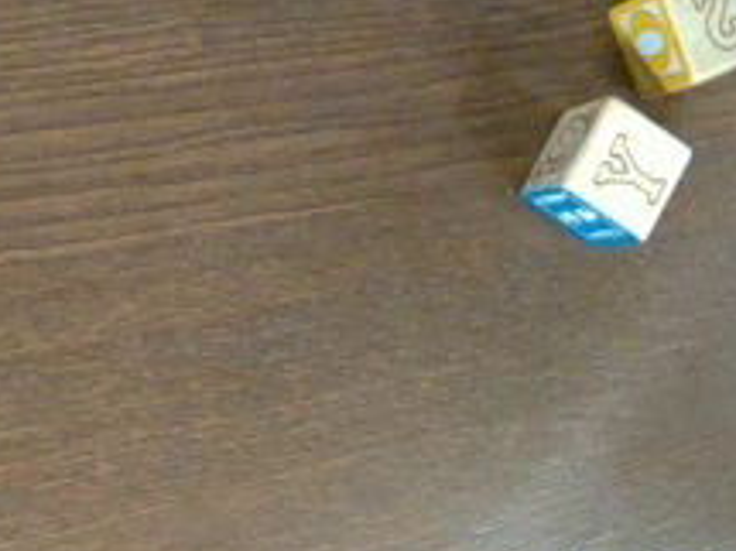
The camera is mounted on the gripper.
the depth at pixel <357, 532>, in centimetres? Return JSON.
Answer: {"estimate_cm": 32.3}
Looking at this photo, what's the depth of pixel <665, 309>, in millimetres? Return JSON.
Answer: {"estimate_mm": 352}
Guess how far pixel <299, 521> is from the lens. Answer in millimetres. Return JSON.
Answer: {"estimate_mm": 319}
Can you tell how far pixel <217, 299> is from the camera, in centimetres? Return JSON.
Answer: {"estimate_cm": 31.5}
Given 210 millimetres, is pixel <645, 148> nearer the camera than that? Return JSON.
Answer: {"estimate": false}
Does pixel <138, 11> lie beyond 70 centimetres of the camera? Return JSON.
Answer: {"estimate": false}
